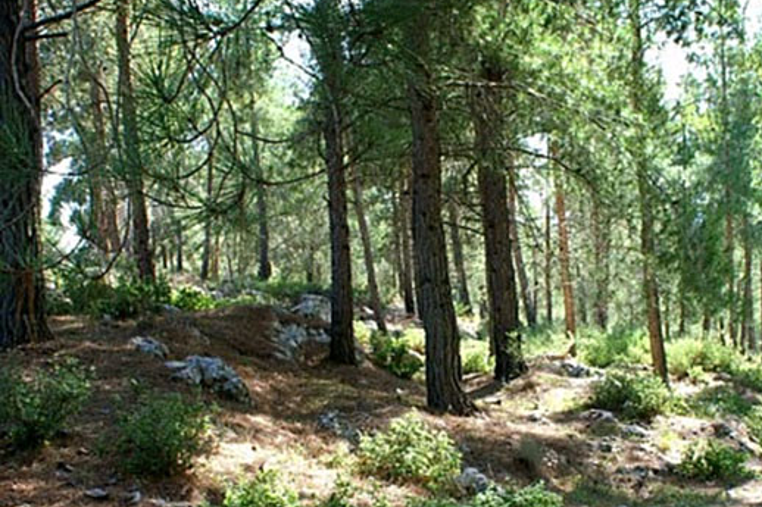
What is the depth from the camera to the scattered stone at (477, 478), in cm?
597.3
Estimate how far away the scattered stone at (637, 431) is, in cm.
890.6
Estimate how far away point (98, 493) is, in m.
4.227
